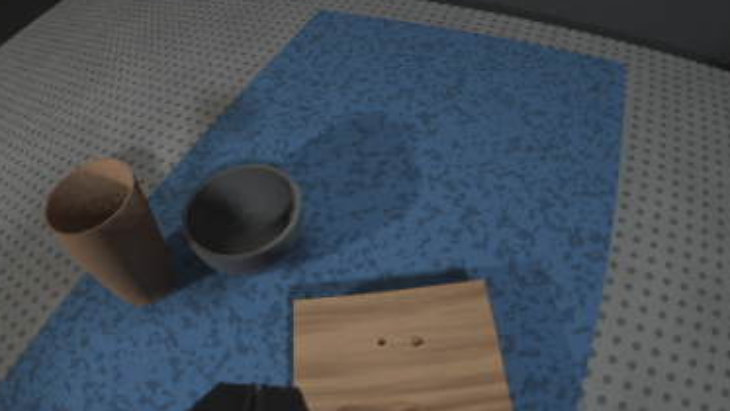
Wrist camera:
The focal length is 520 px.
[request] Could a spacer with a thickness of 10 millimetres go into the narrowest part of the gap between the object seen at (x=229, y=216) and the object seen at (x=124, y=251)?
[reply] Yes.
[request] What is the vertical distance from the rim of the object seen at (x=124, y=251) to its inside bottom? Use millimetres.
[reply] 92 millimetres.
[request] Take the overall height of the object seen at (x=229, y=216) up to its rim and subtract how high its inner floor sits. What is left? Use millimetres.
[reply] 36 millimetres.
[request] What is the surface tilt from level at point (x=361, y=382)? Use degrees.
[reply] 0°.
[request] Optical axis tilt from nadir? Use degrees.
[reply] 40°.
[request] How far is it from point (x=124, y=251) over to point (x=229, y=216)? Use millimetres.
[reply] 97 millimetres.
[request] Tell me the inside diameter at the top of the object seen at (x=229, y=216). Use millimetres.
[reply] 74 millimetres.
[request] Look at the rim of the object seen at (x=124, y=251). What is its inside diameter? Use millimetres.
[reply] 59 millimetres.
